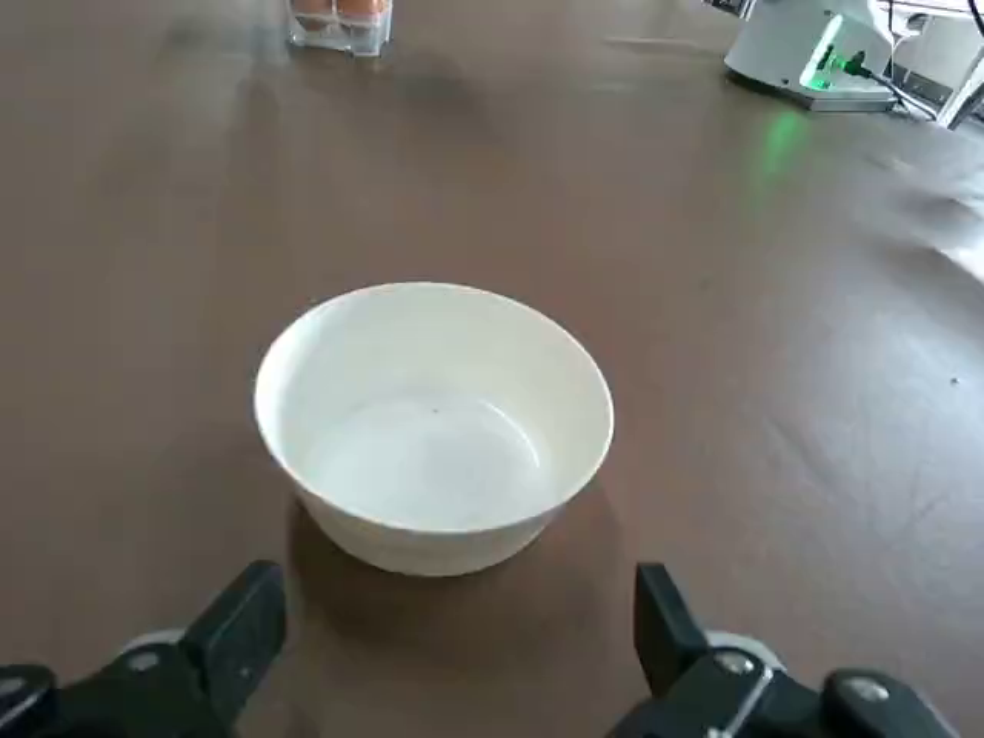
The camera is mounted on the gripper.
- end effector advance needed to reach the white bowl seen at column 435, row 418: 0.097 metres
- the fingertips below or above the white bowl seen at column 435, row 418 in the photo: Below
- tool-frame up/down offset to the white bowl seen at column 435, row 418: 0.021 metres up
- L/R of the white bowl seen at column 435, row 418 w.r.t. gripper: Left
